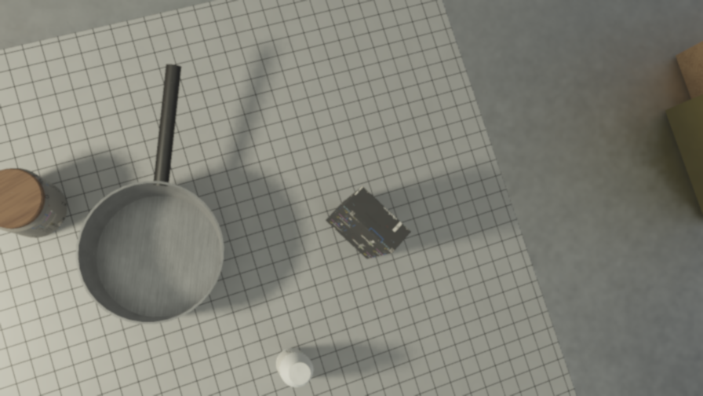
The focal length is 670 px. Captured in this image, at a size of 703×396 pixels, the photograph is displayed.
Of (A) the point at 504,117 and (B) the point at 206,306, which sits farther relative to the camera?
(A) the point at 504,117

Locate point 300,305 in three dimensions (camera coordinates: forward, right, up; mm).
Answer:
(1081, -81, -172)

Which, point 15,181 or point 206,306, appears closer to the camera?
point 15,181

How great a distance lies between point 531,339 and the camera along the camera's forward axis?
1141mm

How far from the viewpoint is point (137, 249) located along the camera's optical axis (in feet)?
3.43

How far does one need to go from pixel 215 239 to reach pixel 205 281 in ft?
0.22

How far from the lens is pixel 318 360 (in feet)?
3.52

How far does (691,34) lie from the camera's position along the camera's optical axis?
204.9 centimetres

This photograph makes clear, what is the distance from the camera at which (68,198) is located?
1.04 m

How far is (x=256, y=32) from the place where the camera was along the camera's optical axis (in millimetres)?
1130

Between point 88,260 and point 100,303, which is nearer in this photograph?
point 100,303

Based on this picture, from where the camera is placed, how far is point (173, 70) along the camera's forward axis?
95.2cm

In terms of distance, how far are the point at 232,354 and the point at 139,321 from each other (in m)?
0.18

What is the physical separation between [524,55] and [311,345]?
1218 millimetres

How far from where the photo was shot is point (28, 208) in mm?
907

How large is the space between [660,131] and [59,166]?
1661 millimetres

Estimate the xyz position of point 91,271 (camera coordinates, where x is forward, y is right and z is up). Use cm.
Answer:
(98.9, -38.2, -10.8)
